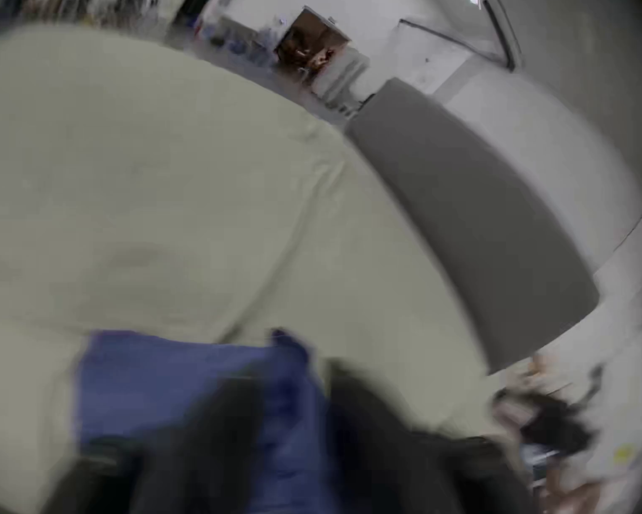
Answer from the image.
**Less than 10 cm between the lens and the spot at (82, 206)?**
No

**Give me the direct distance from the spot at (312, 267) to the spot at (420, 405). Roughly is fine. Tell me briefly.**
31 cm

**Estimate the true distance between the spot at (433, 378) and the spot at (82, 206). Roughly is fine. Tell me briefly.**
Somewhere around 65 cm.

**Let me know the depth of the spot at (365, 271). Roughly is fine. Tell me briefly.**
Estimated at 50 cm.

